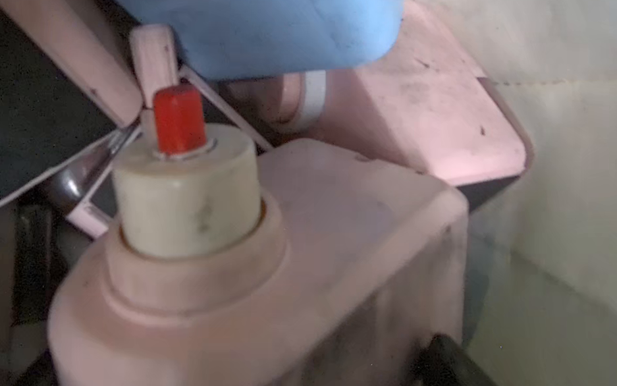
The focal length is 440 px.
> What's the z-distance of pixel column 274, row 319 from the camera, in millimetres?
75 mm.
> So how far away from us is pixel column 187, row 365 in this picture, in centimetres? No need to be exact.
7 cm.
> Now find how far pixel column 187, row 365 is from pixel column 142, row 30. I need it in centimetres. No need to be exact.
7 cm.
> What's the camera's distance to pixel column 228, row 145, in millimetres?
78 mm.
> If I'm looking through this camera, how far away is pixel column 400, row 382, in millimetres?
101 mm.
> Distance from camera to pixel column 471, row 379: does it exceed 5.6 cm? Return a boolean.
True
